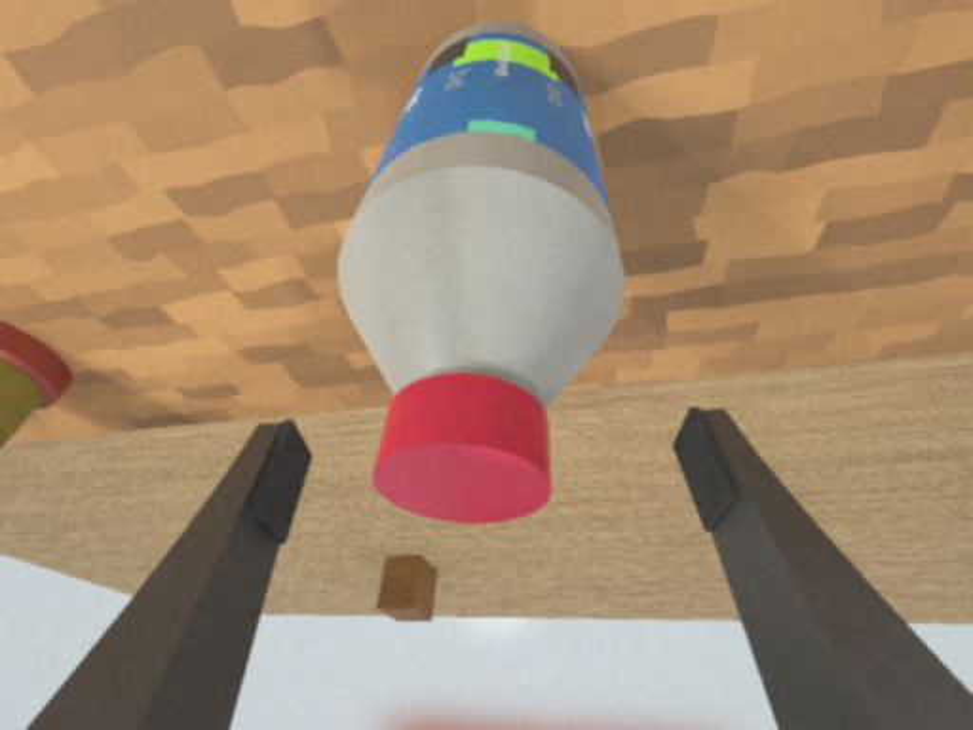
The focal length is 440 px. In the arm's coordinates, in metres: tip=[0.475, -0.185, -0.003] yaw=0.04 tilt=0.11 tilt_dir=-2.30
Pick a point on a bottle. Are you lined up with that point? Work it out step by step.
Bottle: pixel (481, 272)
Where the gripper would land: (498, 306)
Gap right in the image ~ -0.002 m
Gap up in the image ~ 0.035 m
Image right, in the arm's axes = (cos(yaw), sin(yaw)) = (cos(0.04), sin(0.04)) = (0.999, 0.040)
Image up, in the arm's axes = (-sin(yaw), cos(yaw)) = (-0.040, 0.999)
Move = gap right * image right + gap up * image up = -0.002 * (0.999, 0.040) + 0.035 * (-0.040, 0.999) = (-0.003, 0.035) m
New position = tip + move = (0.475, -0.185) + (-0.003, 0.035) = (0.472, -0.150) m
Length of the move = sqrt((-0.003)**2 + 0.035**2) = 0.035 m
Lined up (within 0.02 m)? 0.035 >= 0.02, so no
